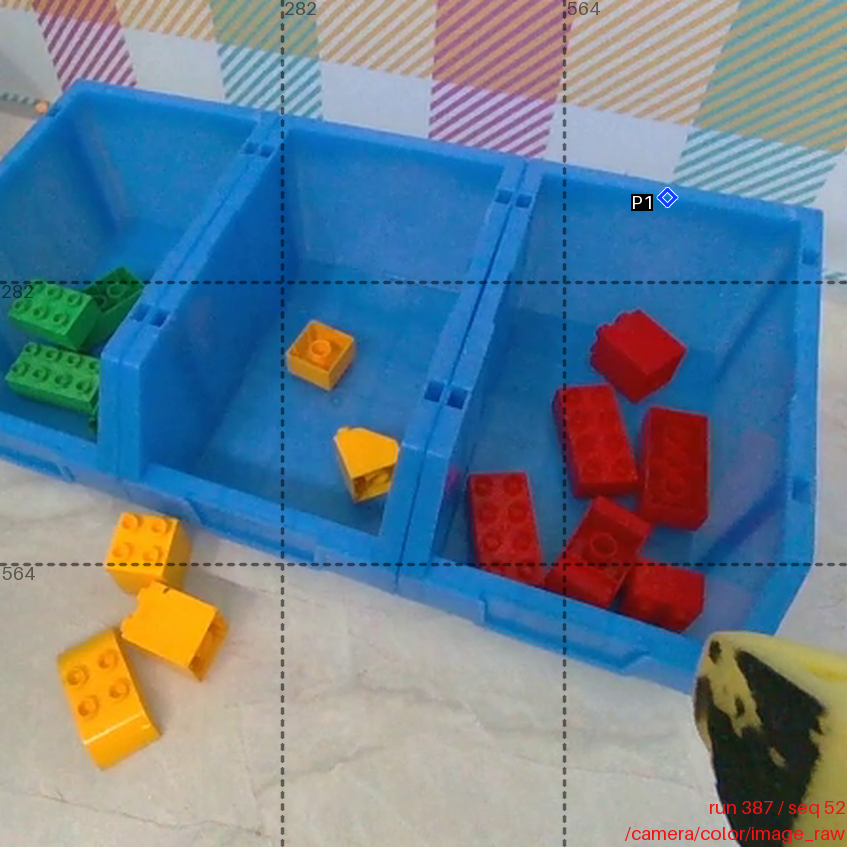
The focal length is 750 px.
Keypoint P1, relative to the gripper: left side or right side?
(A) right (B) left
A

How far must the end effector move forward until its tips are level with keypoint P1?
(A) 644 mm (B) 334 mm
B

